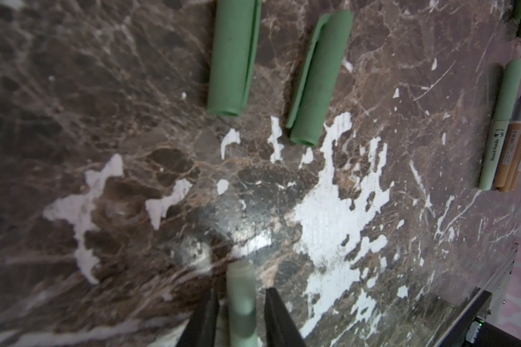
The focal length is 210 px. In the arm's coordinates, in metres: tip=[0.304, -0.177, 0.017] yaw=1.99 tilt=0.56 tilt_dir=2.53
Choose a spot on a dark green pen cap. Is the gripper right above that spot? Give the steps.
Dark green pen cap: at (238, 14)
Spot straight below the gripper: (238, 300)
Error right in the image ≈ -0.003 m
Error up in the image ≈ 0.107 m
Image right, in the arm's axes = (cos(yaw), sin(yaw)) = (cos(1.99), sin(1.99)) = (-0.407, 0.913)
Image up, in the arm's axes = (-sin(yaw), cos(yaw)) = (-0.913, -0.407)
Move = error right * image right + error up * image up = -0.003 * (-0.407, 0.913) + 0.107 * (-0.913, -0.407) = (-0.096, -0.046) m
New position = tip + move = (0.304, -0.177) + (-0.096, -0.046) = (0.208, -0.223) m
Distance to move = sqrt((-0.096)^2 + (-0.046)^2) = 0.106 m
Lined up (within 0.02 m)? 0.106 >= 0.02, so no
